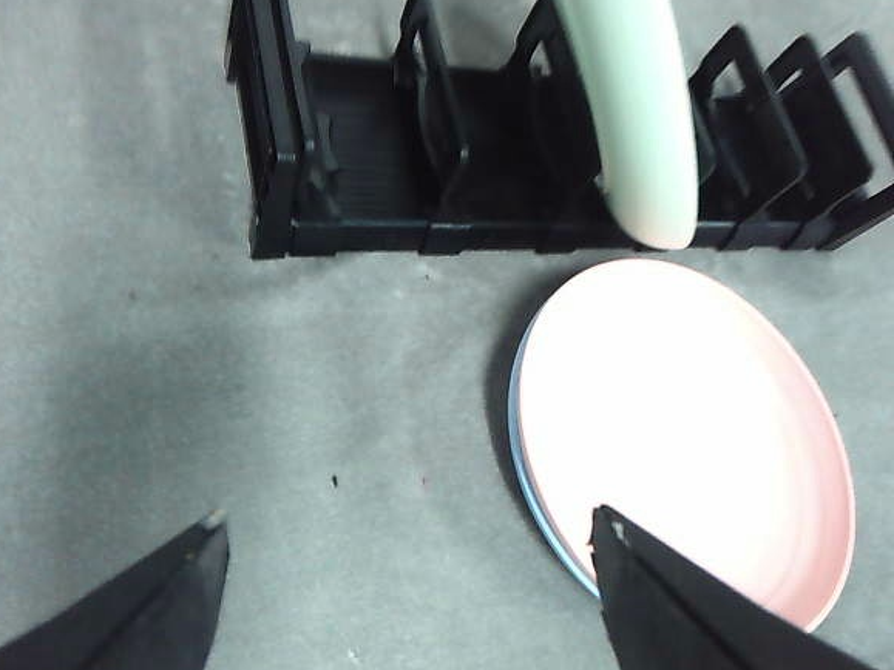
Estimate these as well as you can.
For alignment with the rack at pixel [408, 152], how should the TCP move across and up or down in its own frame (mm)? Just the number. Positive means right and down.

(-3, -44)

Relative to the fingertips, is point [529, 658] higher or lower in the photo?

lower

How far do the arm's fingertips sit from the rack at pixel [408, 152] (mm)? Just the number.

302

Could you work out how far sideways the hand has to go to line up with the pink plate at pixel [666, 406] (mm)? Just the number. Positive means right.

+142

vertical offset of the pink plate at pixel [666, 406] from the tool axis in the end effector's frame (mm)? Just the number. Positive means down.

+90

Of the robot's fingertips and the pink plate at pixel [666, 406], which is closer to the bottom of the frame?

the robot's fingertips

